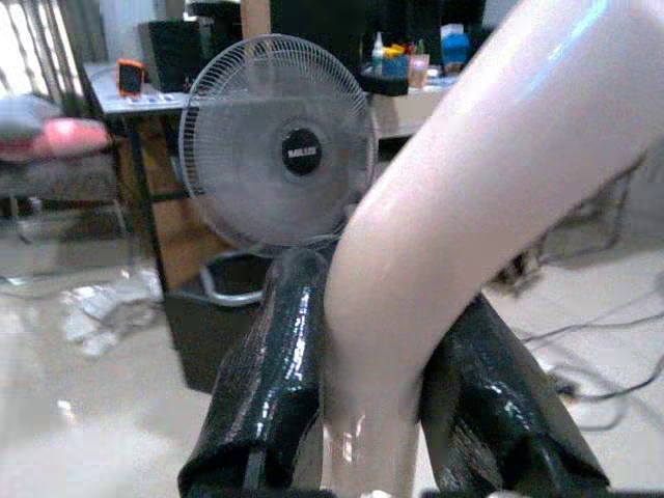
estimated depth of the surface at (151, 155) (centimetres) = 100.6
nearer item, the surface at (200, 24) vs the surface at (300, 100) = surface at (300, 100)
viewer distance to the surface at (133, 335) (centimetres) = 120.1
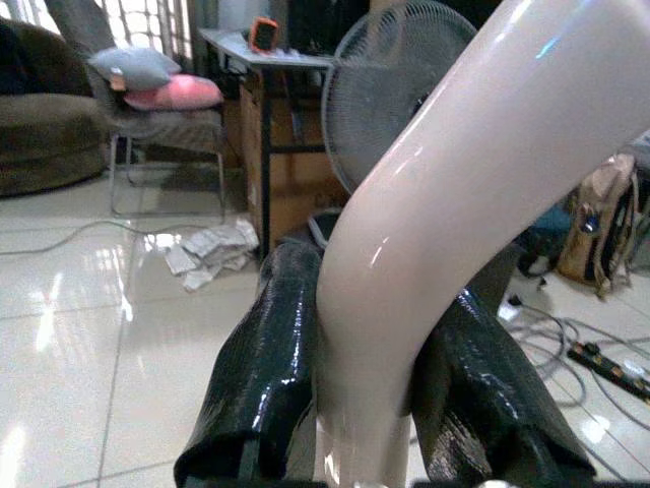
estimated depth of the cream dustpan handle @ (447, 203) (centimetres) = 5.8
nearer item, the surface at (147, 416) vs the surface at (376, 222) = surface at (376, 222)
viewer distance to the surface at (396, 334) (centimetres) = 6.5
